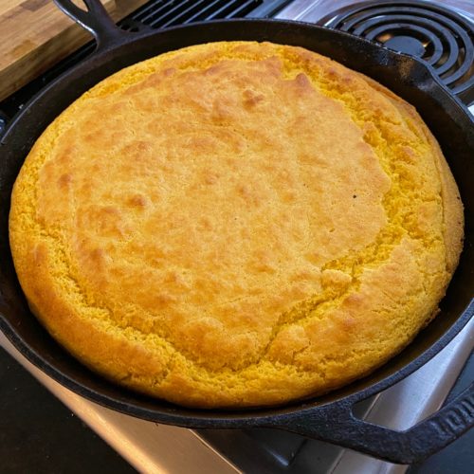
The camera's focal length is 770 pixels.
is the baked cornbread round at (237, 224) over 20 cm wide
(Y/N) Y
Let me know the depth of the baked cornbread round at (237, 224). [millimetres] 467 mm
